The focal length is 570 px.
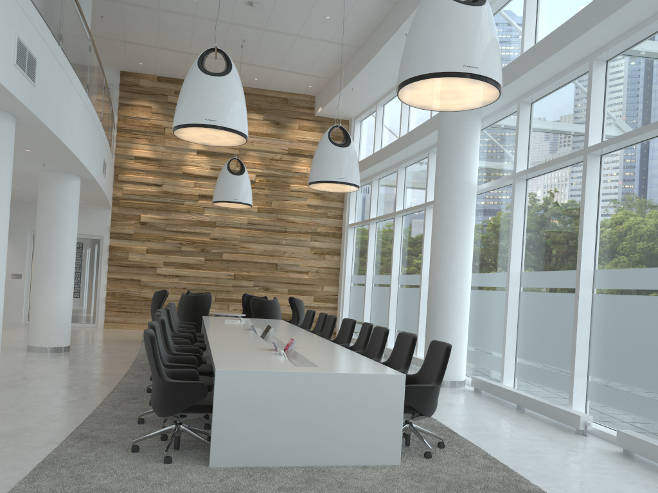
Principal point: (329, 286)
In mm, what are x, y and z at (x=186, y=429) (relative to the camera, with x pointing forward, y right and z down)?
(4546, -1141, 1143)

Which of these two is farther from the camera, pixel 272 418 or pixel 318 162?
pixel 318 162

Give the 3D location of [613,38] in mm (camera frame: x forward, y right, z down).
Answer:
(6160, 3081, -2681)

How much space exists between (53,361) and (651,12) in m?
8.99

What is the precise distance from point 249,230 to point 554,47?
10120mm

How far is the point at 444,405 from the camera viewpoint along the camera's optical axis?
7249 millimetres

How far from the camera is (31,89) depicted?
20.0 ft

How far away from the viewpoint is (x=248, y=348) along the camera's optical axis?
5742 mm

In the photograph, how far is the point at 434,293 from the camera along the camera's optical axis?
8.82m

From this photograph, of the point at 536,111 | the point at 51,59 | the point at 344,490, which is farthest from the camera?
the point at 536,111

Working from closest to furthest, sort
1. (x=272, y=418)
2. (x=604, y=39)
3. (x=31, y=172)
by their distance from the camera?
(x=272, y=418) < (x=604, y=39) < (x=31, y=172)

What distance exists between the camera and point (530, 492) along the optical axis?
412 centimetres

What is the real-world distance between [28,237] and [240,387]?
41.0ft

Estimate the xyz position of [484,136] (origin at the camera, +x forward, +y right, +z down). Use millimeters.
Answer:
(9423, 2577, -2475)

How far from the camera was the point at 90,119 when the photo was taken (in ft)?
30.5

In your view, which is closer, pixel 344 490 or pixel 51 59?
pixel 344 490

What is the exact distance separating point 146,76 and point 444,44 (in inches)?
489

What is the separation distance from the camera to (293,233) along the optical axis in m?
15.7

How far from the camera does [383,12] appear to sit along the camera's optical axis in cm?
1083

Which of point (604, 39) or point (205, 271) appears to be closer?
point (604, 39)

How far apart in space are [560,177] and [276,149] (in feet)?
31.6

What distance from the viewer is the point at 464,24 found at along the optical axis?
14.6ft

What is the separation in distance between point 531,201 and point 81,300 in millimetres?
11597
